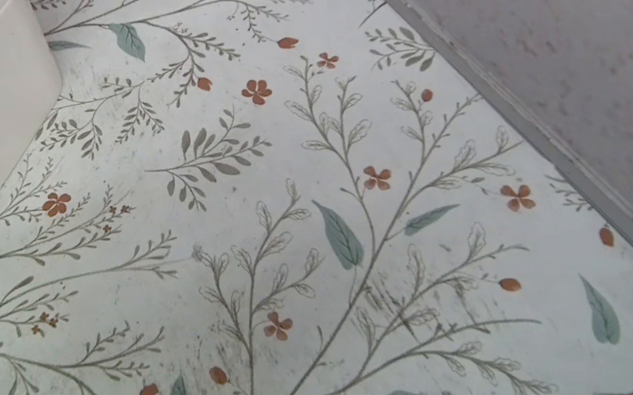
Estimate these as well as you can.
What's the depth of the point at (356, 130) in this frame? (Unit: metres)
Close to 0.294 m.
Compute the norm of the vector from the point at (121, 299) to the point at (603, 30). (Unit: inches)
Approximately 10.7 in.
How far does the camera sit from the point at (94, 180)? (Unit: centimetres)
The point at (94, 180) sits about 26.4 cm away.
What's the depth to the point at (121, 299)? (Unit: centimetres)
23.8 cm from the camera.
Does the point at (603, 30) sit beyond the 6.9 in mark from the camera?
yes
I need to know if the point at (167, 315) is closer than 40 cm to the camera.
yes
